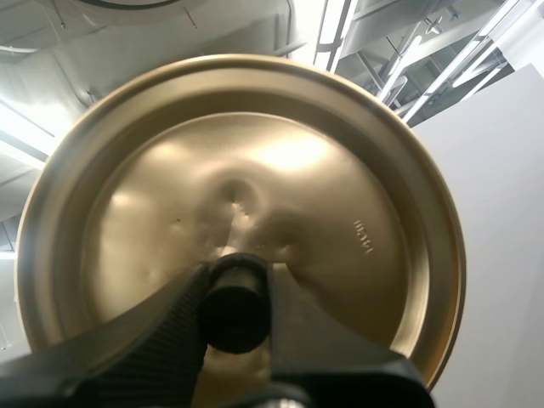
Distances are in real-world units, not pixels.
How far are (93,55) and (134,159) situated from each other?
212.2cm

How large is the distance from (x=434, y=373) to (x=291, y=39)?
100.04 inches

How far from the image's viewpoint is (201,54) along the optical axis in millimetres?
2133

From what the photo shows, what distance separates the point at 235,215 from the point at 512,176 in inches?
26.46

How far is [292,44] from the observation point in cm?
241.0

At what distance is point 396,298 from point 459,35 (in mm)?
4682

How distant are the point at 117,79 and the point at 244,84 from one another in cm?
224.3

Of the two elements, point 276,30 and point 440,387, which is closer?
point 440,387

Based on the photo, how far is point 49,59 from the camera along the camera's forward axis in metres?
1.793

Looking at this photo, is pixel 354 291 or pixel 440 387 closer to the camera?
pixel 354 291

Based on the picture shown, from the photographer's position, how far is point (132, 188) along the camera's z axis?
153 mm

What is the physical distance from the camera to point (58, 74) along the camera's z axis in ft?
6.125

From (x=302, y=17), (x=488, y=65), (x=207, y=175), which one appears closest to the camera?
(x=207, y=175)

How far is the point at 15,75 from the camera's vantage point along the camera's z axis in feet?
5.867

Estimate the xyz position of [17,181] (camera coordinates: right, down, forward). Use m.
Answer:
(-1.857, -0.155, 2.330)

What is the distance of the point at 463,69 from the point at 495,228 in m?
4.827

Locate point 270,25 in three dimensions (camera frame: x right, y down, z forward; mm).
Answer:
(-48, -1171, 2167)

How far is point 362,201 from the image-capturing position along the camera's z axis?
15.1 cm

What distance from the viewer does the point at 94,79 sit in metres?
1.974

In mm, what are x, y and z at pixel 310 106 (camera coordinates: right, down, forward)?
(14, -43, 147)

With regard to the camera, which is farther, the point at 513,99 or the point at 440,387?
the point at 513,99

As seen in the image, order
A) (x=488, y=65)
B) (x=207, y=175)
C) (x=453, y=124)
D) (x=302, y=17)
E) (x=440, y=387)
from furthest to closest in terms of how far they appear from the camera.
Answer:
(x=488, y=65)
(x=302, y=17)
(x=453, y=124)
(x=440, y=387)
(x=207, y=175)

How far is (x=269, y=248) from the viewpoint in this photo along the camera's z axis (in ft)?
0.496
